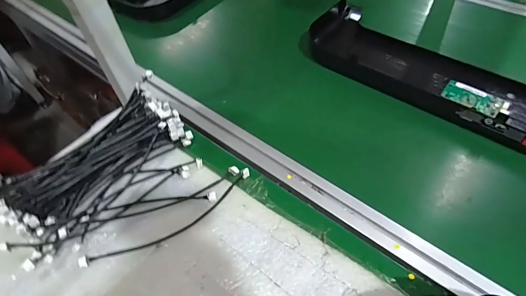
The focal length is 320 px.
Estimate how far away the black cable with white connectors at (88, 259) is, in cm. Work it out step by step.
Edges: (83, 267), (247, 168)
Real size ≈ 25.6 cm
Size in the image = sqrt((247 - 83)^2 + (267 - 168)^2) = 192 px
Depth = focal length * real size / size in the image = 320 * 25.6 / 192 = 42.7 cm
